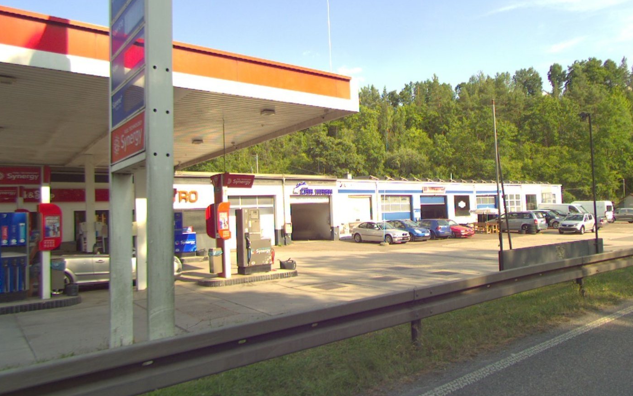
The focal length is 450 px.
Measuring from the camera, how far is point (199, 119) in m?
13.9

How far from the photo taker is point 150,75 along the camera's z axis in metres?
5.39

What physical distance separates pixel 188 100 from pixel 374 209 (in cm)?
2399

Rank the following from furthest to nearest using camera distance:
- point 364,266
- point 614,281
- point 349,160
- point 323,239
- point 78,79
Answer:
1. point 349,160
2. point 323,239
3. point 364,266
4. point 78,79
5. point 614,281

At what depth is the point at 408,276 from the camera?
13.8m

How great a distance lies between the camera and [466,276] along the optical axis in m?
13.2

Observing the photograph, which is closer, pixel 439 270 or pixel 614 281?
pixel 614 281

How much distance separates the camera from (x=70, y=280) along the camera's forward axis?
1189 cm

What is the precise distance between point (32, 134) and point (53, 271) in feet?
20.6

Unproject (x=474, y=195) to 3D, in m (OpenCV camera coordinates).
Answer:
(14.90, -0.20, 41.94)

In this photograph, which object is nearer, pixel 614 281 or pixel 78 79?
pixel 614 281

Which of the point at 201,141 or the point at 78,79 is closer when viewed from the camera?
the point at 78,79

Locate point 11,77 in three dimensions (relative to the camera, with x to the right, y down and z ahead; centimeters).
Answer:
(-616, -235, 939)

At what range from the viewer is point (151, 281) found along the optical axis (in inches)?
545

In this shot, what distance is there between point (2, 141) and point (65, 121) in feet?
14.7

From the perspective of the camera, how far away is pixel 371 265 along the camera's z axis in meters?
17.2

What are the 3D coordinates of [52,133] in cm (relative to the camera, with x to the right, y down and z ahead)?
(-863, -202, 1516)

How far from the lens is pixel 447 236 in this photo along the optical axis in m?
32.3

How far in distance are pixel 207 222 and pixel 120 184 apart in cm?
732

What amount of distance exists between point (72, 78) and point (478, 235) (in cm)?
3052

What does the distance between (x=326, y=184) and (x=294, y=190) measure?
2.82 meters

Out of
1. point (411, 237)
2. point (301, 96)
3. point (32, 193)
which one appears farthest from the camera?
point (411, 237)

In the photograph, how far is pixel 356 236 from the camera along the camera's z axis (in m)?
30.6
